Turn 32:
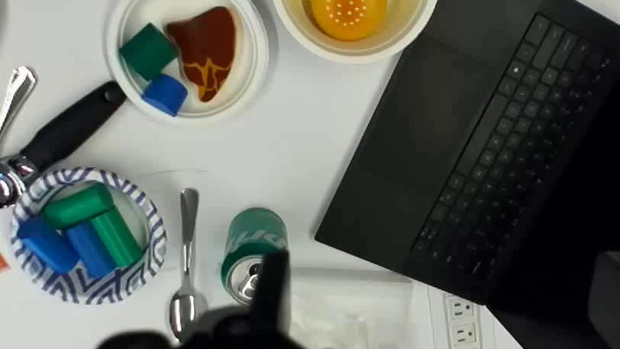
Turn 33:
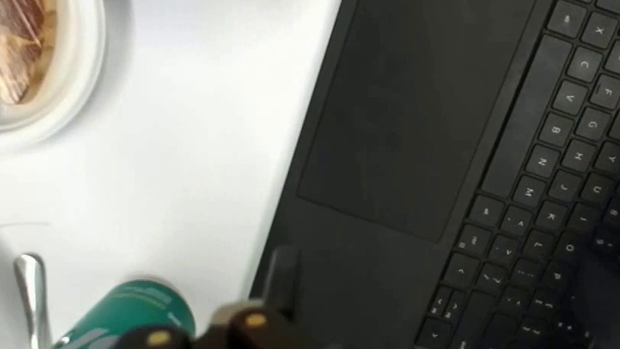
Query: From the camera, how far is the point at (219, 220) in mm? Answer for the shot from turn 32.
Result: 614 mm
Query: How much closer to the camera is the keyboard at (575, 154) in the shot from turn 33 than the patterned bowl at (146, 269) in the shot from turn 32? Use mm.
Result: 275 mm
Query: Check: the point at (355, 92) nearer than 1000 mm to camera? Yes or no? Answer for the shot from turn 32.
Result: Yes
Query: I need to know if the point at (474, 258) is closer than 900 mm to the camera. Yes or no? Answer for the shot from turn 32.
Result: Yes
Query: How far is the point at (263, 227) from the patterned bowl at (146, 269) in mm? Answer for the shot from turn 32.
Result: 139 mm
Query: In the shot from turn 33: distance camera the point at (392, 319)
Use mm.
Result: 342 mm
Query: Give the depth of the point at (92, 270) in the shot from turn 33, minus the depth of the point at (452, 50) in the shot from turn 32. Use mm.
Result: -220 mm
